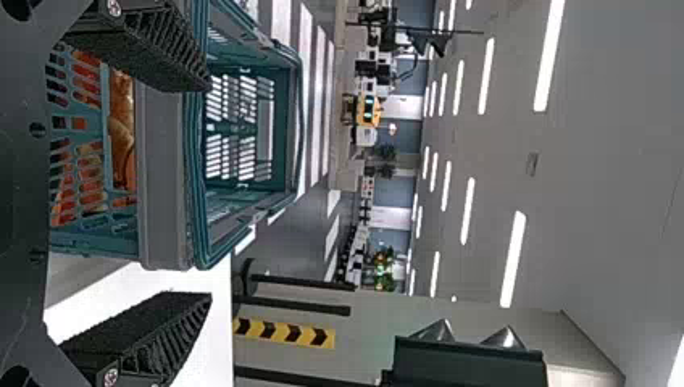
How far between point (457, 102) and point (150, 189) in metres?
8.632

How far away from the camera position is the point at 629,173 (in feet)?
7.794

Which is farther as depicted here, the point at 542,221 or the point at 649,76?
the point at 542,221

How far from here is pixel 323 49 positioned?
507.8cm

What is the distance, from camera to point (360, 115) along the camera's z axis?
6931mm

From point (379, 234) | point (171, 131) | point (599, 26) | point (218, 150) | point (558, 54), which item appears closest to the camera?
point (171, 131)

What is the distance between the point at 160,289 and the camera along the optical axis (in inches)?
18.11

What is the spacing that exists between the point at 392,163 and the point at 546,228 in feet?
27.604

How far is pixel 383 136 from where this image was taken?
38.742ft

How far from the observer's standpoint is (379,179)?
1205.5 centimetres

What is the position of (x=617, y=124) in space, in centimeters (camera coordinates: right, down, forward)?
(203.1, -49.6, 256.0)

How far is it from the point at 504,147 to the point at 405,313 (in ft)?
10.200

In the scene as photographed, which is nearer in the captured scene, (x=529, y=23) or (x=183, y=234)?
(x=183, y=234)

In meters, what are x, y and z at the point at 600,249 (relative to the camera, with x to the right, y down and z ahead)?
(1.942, 0.430, 2.602)

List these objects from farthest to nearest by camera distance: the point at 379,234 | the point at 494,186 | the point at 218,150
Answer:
the point at 379,234 > the point at 494,186 > the point at 218,150

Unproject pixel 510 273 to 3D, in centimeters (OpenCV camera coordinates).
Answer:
(200.3, 97.1, 414.2)

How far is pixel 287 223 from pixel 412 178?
8.125 m

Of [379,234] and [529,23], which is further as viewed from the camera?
[379,234]

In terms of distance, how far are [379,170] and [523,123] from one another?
7670 millimetres

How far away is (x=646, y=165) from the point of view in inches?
88.19

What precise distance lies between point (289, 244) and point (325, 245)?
9.495 feet

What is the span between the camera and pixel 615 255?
2441 mm

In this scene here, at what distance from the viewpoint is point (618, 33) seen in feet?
8.634
